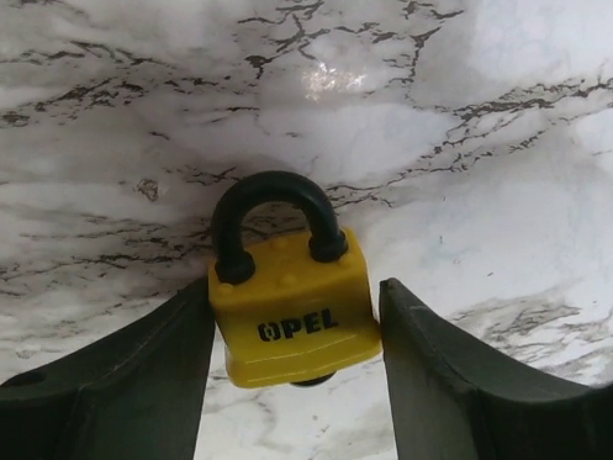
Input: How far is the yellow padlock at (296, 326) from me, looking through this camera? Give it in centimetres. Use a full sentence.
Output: The yellow padlock at (296, 326) sits 13.3 centimetres from the camera.
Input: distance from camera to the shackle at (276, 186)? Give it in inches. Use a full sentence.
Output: The camera sees the shackle at (276, 186) at a depth of 4.7 inches.
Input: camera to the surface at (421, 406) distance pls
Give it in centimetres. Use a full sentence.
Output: Relative to the camera, the surface at (421, 406) sits at a depth of 8.9 centimetres.
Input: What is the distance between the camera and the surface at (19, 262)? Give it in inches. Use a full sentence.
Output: The z-distance from the camera to the surface at (19, 262) is 5.1 inches.
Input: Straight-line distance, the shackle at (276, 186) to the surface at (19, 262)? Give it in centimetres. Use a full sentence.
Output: distance from the shackle at (276, 186) to the surface at (19, 262) is roughly 7.2 centimetres
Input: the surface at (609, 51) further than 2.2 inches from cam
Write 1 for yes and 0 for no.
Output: 1
